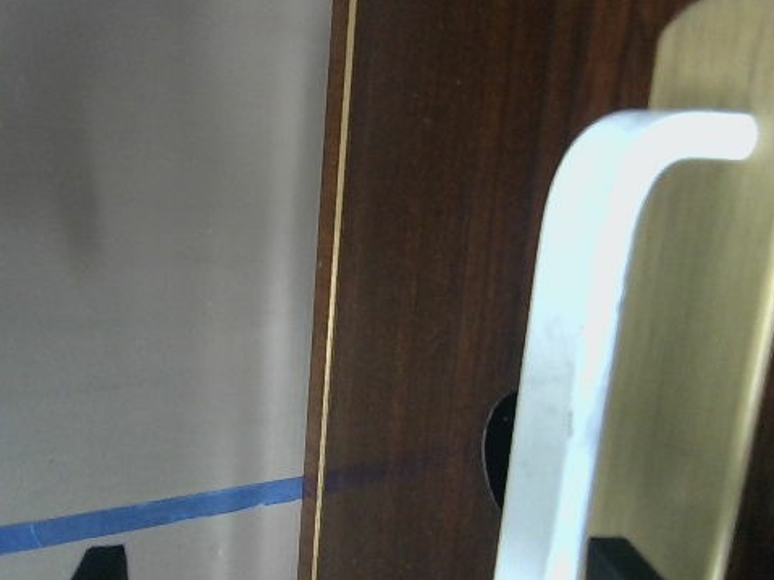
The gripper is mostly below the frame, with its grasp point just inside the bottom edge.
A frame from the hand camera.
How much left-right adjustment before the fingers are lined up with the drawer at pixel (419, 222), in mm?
24 mm right
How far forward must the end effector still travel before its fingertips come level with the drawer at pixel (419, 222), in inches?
2.6 in
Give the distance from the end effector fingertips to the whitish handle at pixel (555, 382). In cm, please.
6.5 cm
